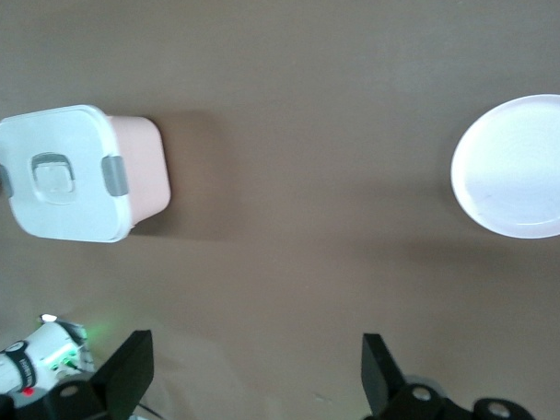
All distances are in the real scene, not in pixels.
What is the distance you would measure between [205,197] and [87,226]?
0.220 metres

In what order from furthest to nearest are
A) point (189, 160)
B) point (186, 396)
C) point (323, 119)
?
1. point (186, 396)
2. point (189, 160)
3. point (323, 119)

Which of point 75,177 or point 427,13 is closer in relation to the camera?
point 427,13

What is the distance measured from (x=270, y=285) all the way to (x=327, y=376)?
210 mm

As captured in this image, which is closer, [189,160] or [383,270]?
[383,270]

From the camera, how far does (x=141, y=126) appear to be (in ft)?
2.178

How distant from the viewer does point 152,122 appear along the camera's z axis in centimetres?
72.1

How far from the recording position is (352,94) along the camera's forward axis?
21.28 inches

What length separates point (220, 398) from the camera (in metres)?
0.847

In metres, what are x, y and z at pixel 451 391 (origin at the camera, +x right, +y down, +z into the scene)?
(0.289, 0.306, 0.589)

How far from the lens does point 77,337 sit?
105.4 centimetres

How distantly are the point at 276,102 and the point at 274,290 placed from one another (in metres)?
0.351

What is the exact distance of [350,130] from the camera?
55.6cm

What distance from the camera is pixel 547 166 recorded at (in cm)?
45.1

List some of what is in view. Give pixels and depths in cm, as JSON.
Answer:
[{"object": "box", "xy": [75, 172], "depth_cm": 62.9}]

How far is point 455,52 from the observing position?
469 mm

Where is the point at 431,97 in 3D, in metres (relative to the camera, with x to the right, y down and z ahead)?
(0.212, -0.158, 0.495)

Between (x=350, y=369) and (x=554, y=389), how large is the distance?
314mm
